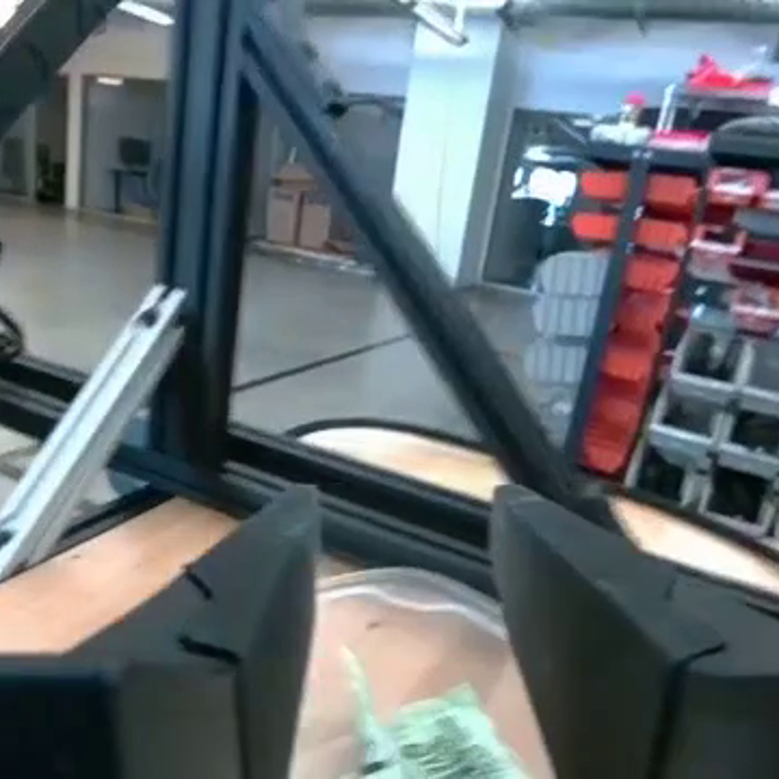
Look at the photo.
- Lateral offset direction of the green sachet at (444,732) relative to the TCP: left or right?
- Right
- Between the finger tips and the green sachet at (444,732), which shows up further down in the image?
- The green sachet at (444,732)
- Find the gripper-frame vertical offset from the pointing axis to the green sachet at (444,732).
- Down: 119 mm
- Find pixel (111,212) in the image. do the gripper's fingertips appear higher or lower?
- Lower
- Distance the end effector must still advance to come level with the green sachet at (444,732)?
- 70 mm
